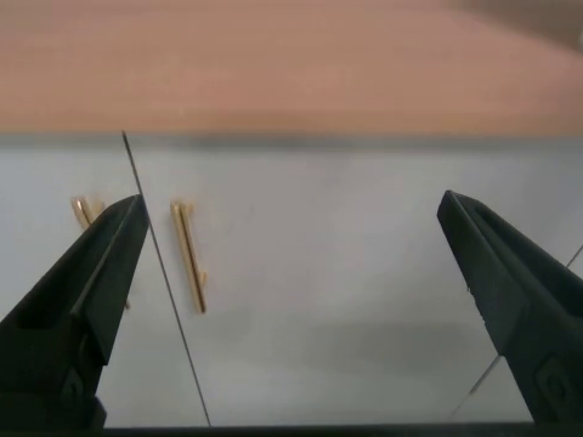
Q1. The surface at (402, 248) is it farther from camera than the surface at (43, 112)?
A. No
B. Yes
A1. B.

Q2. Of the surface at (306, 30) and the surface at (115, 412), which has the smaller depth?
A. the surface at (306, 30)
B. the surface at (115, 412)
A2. A.

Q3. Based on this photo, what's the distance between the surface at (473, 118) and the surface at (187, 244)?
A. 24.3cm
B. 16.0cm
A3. A.

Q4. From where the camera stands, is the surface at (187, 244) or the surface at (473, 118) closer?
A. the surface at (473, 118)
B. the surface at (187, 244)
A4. A.

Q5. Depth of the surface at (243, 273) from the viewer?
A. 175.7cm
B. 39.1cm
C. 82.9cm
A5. B.

